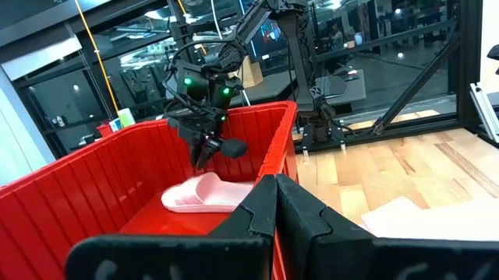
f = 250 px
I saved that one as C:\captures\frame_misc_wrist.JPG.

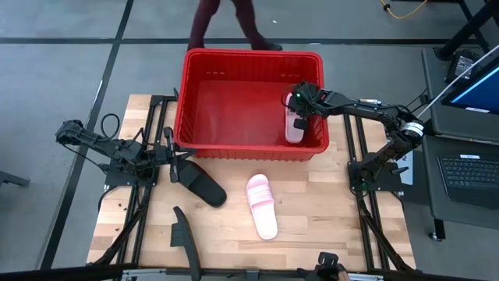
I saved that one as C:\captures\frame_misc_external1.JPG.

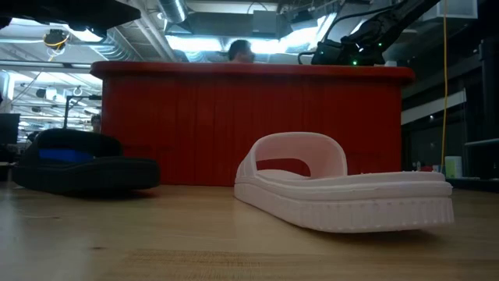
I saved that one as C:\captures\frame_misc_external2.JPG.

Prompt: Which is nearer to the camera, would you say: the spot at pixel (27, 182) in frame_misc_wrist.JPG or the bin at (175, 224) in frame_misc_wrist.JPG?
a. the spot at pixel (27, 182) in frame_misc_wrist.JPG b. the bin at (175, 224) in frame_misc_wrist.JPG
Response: a

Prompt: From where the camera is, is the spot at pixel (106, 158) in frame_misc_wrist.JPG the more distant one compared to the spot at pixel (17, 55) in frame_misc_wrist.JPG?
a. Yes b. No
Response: b

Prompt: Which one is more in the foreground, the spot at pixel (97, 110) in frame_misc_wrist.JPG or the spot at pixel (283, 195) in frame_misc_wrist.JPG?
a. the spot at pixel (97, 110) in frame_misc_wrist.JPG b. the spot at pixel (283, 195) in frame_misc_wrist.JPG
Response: b

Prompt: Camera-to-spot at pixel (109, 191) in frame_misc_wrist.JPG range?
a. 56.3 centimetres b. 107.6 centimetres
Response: a

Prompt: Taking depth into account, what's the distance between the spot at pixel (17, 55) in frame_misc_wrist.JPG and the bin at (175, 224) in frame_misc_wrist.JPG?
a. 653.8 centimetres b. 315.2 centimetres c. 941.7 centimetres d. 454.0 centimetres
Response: d

